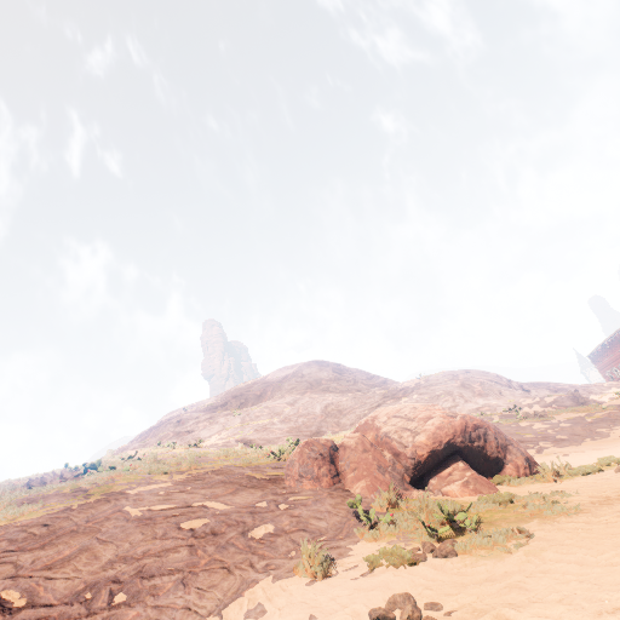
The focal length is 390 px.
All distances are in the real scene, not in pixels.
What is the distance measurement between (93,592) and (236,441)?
2146cm

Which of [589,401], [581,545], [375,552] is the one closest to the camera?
[581,545]

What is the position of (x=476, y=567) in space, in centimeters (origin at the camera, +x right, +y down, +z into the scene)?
(180, 281, 388)

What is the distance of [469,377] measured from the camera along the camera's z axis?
104 feet

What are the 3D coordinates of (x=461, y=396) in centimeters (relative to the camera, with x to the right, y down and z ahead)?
(1096, 650, 2689)

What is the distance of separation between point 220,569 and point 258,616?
4.15ft

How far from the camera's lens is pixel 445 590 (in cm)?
359

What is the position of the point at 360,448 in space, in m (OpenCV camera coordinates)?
(1.15, 3.23, 8.48)

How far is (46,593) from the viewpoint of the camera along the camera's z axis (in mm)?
4491

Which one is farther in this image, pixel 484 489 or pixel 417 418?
pixel 417 418

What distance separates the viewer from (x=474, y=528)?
4970mm

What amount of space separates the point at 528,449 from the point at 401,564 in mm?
8939

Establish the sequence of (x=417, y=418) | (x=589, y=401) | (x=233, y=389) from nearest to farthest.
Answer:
(x=417, y=418) < (x=589, y=401) < (x=233, y=389)

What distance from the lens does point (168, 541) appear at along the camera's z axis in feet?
18.3

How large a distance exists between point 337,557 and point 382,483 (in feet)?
9.17

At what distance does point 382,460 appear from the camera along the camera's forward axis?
26.8ft

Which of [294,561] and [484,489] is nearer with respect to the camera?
[294,561]

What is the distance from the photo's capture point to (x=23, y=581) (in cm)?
473

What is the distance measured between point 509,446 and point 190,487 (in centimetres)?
712

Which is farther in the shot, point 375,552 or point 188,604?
point 375,552

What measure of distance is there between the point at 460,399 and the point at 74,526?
82.7 ft

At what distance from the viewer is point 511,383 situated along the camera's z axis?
119 ft

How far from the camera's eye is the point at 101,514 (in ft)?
21.7
